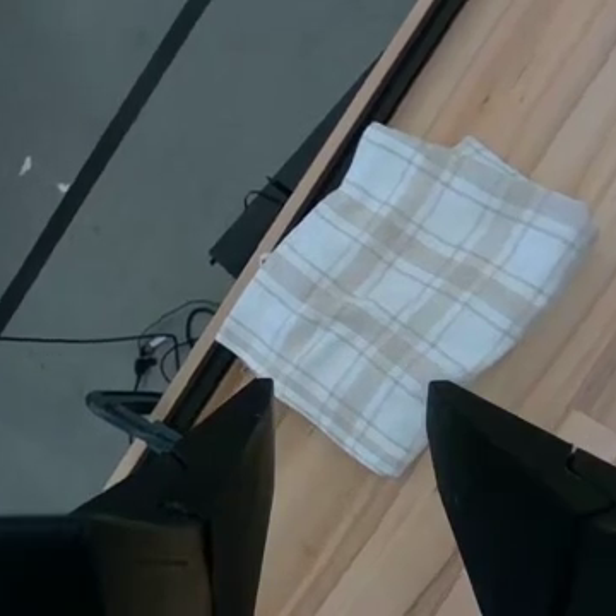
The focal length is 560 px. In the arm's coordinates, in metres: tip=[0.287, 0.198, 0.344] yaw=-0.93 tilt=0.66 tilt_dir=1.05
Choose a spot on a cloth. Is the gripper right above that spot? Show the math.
Cloth: at (409, 317)
Where the gripper would land: (447, 445)
Error right in the image ≈ -0.021 m
Error up in the image ≈ 0.097 m
Image right, in the arm's axes = (cos(yaw), sin(yaw)) = (cos(-0.93), sin(-0.93)) = (0.598, -0.802)
Image up, in the arm's axes = (-sin(yaw), cos(yaw)) = (0.802, 0.598)
Move = error right × image right + error up × image up = -0.021 × (0.598, -0.802) + 0.097 × (0.802, 0.598) = (0.065, 0.075) m
New position = tip + move = (0.287, 0.198) + (0.065, 0.075) = (0.352, 0.273) m
Length of the move = √(0.065² + 0.075²) = 0.099 m
Lined up (within 0.02 m)? 0.099 ≥ 0.02, so no
